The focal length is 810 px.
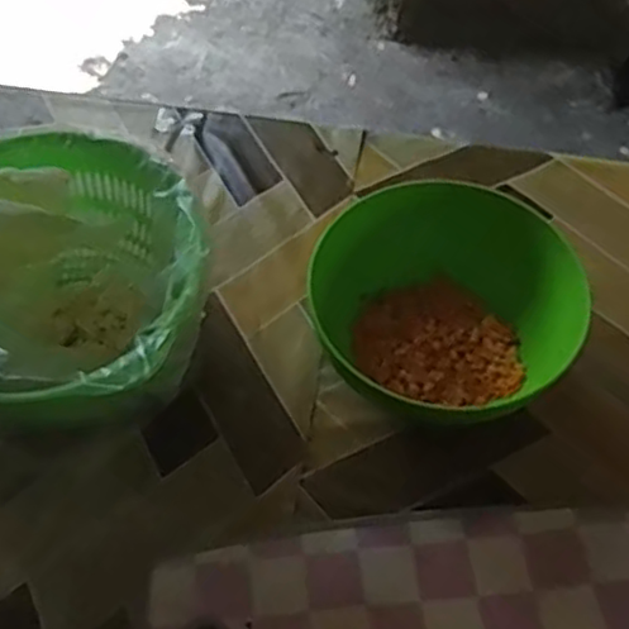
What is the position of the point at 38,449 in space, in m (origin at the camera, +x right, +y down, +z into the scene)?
(-0.198, 0.097, 0.569)

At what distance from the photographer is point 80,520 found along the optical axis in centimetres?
54.9

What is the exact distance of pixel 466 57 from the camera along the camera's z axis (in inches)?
89.05

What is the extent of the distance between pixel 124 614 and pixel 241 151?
16.30 inches

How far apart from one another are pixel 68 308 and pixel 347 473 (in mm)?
245

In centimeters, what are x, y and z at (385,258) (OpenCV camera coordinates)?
(5.3, -4.3, 62.7)

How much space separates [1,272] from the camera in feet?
1.844

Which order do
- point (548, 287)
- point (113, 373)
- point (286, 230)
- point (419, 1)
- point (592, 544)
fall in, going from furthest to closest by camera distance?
point (419, 1), point (286, 230), point (548, 287), point (592, 544), point (113, 373)

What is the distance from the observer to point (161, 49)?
2.256 meters

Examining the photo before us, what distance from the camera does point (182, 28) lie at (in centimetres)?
230.2

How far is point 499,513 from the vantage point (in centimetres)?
55.5

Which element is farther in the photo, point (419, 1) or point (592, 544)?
point (419, 1)

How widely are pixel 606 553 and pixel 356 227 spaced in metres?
0.277

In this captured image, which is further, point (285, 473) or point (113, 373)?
point (285, 473)

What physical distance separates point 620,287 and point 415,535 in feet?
0.900

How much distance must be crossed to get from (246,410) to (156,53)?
1.875 meters

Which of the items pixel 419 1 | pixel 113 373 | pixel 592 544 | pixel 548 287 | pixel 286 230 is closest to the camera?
pixel 113 373

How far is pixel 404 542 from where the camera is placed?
21.40 inches

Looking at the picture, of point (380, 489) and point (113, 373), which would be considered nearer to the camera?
point (113, 373)

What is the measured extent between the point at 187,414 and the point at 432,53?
1924 mm

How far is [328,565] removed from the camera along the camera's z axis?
53.6 cm

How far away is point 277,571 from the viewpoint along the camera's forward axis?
21.00 inches

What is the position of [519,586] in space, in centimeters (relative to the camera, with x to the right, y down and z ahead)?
(12.9, 17.3, 53.0)
